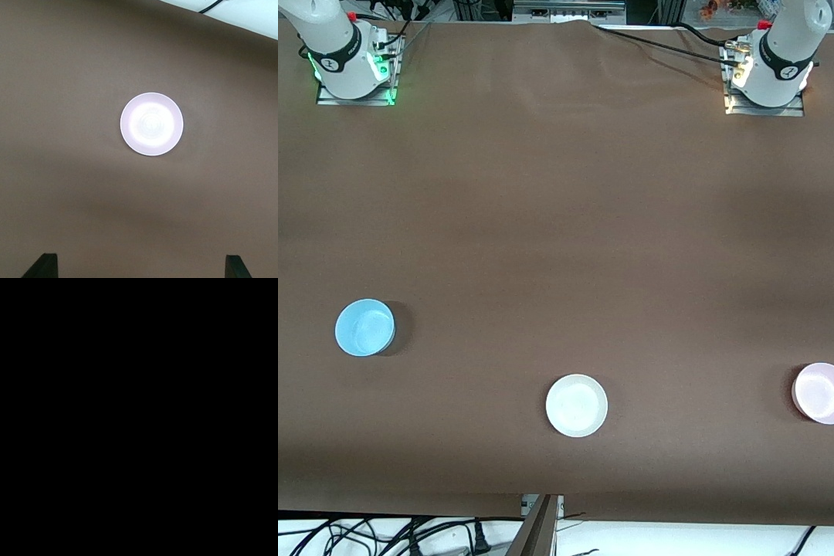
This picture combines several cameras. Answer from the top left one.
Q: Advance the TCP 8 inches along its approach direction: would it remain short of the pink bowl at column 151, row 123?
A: yes
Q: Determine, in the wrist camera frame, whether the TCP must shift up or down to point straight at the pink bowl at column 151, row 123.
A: up
